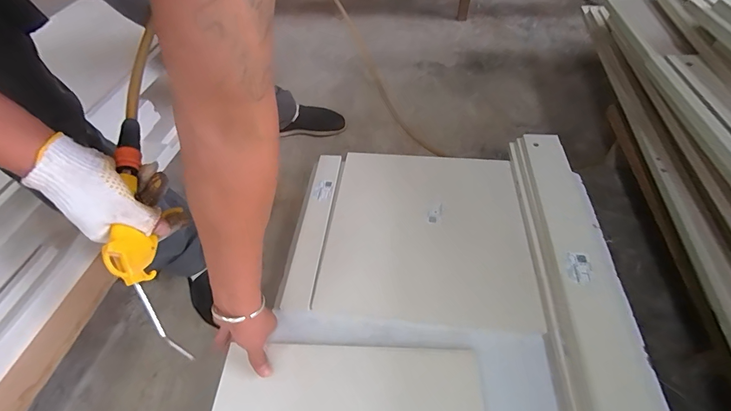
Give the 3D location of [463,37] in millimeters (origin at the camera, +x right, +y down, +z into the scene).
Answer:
(385, -659, 1332)

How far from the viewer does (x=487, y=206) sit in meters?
0.691

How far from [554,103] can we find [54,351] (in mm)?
1357

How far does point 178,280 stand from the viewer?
71.0 centimetres

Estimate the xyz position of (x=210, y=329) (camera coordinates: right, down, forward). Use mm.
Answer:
(-311, 249, 683)

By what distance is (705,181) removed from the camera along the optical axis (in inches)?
21.84

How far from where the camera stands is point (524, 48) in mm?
1201

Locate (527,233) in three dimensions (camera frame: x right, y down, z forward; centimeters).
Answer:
(29.7, 5.1, 62.2)

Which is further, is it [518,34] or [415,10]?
[415,10]

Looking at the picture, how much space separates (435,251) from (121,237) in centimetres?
47.7

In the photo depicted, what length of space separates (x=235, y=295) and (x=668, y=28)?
975 mm

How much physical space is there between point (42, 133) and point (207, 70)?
0.213 m

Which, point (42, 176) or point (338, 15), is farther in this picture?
point (338, 15)

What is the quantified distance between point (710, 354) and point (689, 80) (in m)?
0.453

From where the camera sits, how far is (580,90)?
101.6 cm

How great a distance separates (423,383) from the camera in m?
0.516

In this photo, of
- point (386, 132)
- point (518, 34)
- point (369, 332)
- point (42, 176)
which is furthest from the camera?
point (518, 34)

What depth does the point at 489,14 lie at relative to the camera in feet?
4.689

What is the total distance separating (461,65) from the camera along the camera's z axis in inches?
47.32

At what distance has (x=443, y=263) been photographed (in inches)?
24.32

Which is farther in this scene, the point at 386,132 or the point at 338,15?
the point at 338,15

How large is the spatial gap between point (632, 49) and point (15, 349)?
4.154ft

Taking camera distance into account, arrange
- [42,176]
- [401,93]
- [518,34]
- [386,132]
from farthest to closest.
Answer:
[518,34] → [401,93] → [386,132] → [42,176]
